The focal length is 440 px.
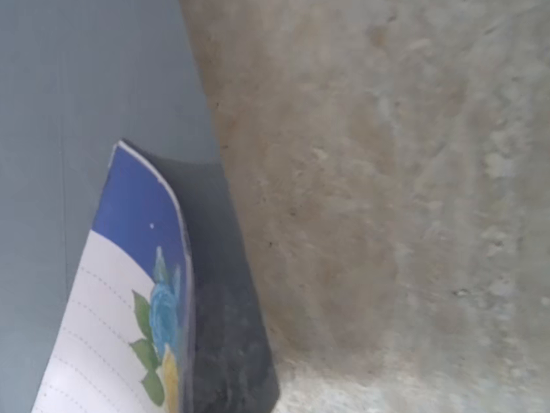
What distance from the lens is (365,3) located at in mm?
100

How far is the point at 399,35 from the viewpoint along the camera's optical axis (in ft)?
0.33

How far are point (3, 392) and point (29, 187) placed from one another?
0.193ft

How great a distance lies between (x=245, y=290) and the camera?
110 mm

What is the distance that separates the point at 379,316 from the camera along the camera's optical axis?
114 mm

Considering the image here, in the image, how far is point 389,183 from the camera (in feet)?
0.35

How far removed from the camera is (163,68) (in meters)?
0.10

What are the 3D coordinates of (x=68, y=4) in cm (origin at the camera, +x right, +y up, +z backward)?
(-4.7, 4.3, -9.5)

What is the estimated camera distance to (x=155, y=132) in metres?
0.10

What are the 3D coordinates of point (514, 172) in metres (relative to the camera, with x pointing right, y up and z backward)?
(0.047, 0.006, -0.109)

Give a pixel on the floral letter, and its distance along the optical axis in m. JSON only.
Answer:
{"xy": [91, 400], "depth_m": 0.111}

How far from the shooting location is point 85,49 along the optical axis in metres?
0.10

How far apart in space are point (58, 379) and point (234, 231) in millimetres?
63

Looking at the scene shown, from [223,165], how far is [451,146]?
1.89 inches

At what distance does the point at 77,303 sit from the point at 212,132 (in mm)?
54
